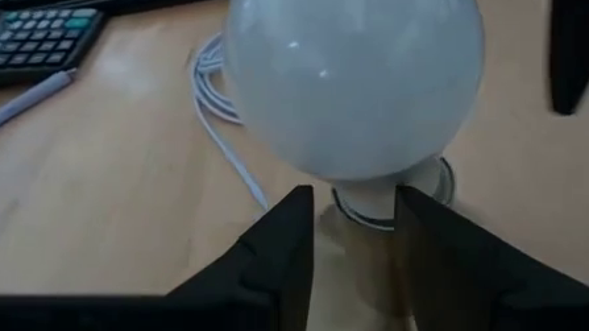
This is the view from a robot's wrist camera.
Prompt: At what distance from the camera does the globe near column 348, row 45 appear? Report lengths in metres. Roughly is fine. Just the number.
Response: 0.08

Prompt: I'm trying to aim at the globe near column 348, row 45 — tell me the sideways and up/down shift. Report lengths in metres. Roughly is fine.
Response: left: 0.00 and up: 0.04

